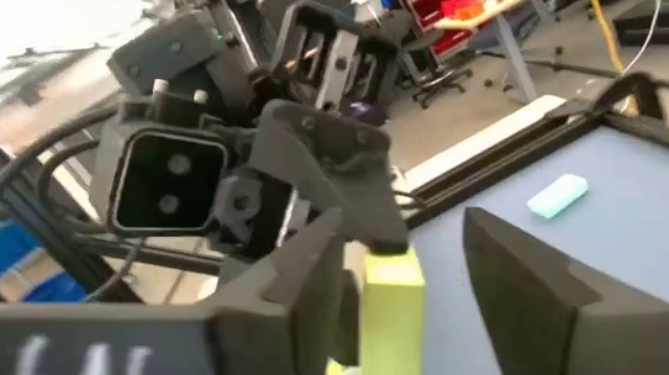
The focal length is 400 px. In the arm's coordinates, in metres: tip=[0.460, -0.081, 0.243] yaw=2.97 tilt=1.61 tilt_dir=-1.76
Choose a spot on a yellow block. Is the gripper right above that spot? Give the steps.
Yellow block: pixel (393, 292)
Where the gripper would land: (410, 238)
Offset right in the picture ≈ -0.009 m
Offset up in the picture ≈ -0.014 m
Picture right, in the arm's axes = (cos(yaw), sin(yaw)) = (cos(2.97), sin(2.97)) = (-0.985, 0.171)
Picture up, in the arm's axes = (-sin(yaw), cos(yaw)) = (-0.171, -0.985)
Move = offset right × picture right + offset up × picture up = -0.009 × (-0.985, 0.171) + (-0.014) × (-0.171, -0.985) = (0.011, 0.012) m
Target = tip + move = (0.460, -0.081) + (0.011, 0.012) = (0.471, -0.069) m
Distance to move = √(0.011² + 0.012²) = 0.016 m
Lined up (within 0.02 m)? 0.016 < 0.02, so yes
